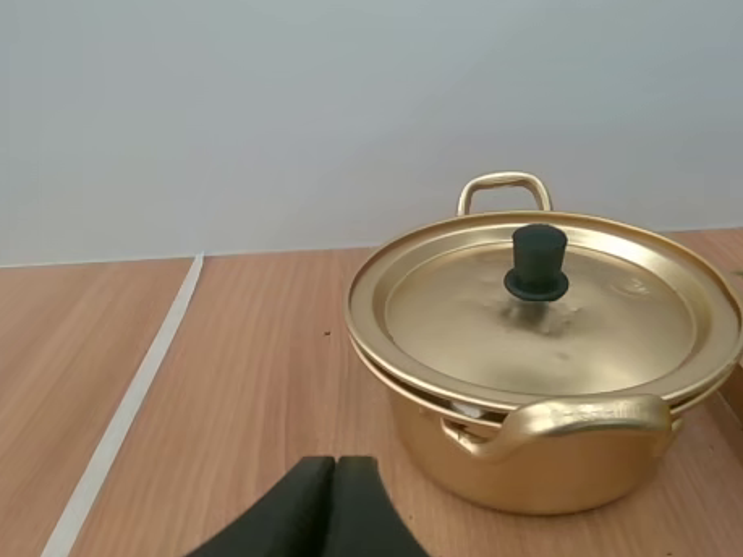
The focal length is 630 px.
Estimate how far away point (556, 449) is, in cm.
22.1
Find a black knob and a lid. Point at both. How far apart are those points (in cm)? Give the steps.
Black knob: pixel (539, 279), depth ≈ 26.6 cm
Lid: pixel (507, 310), depth ≈ 26.6 cm
Difference in the image plane ≈ 1.9 cm
Depth difference = 26.6 − 26.6 = 0.0 cm
Distance = √(difference in the image plane² + depth difference²) = √(1.9² + 0.0²) = 1.9 cm
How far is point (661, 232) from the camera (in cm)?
48.6
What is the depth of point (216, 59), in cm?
40.8
